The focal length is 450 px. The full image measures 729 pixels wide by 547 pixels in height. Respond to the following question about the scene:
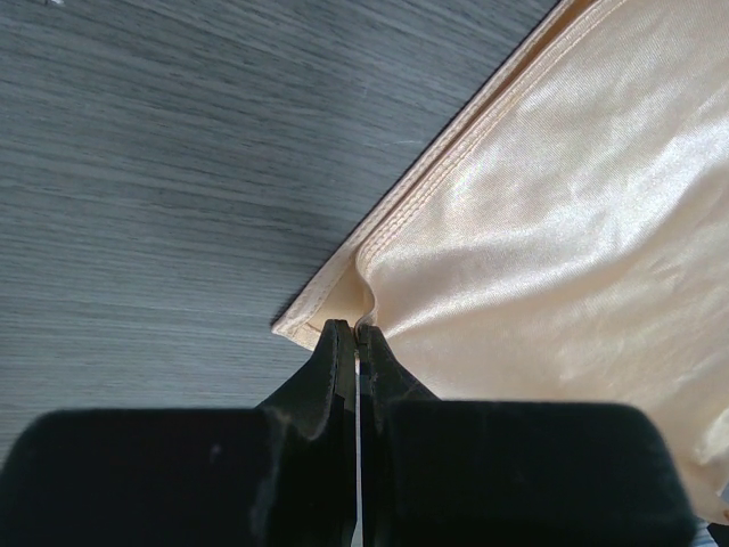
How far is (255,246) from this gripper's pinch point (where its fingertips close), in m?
0.043

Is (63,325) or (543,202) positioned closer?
(63,325)

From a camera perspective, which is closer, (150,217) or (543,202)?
(150,217)

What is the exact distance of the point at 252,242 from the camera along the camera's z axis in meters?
0.146

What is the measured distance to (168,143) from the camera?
4.74 inches

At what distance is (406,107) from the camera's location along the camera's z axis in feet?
0.438

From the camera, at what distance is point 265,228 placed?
144 mm

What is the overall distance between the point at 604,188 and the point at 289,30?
13.3 cm

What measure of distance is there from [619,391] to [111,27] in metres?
0.317

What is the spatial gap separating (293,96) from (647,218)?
0.531ft

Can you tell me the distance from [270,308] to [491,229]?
0.291ft

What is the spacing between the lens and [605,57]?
0.465 ft

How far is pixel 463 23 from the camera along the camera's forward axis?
4.86 inches

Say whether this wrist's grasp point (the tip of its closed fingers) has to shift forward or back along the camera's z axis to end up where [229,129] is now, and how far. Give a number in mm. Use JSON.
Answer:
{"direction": "back", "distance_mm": 26}

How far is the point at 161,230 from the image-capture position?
135mm

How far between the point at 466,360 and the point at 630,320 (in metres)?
0.099

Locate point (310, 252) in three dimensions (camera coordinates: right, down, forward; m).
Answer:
(-0.019, -0.008, 0.155)

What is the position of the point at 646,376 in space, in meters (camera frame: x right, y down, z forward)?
(0.182, 0.065, 0.287)

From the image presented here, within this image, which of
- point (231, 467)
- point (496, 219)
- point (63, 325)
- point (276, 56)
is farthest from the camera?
point (496, 219)

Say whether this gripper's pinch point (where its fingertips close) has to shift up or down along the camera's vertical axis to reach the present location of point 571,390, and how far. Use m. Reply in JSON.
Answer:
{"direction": "down", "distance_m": 0.051}

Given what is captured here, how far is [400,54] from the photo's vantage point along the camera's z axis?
12.4 cm

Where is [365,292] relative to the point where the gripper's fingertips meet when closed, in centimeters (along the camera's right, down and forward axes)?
(0.3, -1.2, 2.3)

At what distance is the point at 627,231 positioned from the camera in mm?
196

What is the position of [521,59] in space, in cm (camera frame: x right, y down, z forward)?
(4.7, -6.5, 13.4)

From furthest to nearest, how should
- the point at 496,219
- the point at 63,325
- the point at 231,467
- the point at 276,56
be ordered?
1. the point at 496,219
2. the point at 63,325
3. the point at 276,56
4. the point at 231,467

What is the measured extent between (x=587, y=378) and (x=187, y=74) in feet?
0.852
